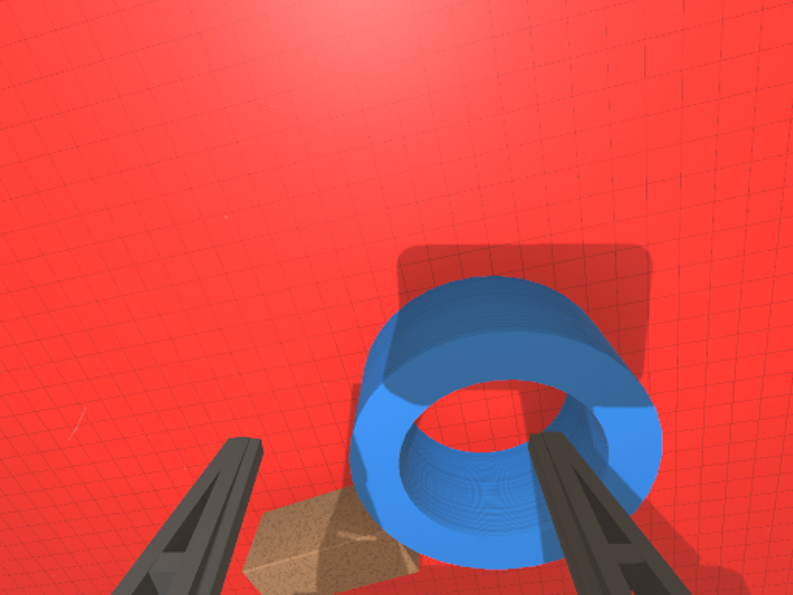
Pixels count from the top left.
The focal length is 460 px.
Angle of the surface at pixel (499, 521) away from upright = 0 deg
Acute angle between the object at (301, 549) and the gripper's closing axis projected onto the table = 24 deg
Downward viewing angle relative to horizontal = 66 deg
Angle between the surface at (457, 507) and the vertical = 0 deg
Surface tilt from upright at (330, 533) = 0 deg
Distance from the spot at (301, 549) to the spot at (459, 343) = 14.0 cm
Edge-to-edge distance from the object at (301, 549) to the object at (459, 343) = 1.0 cm
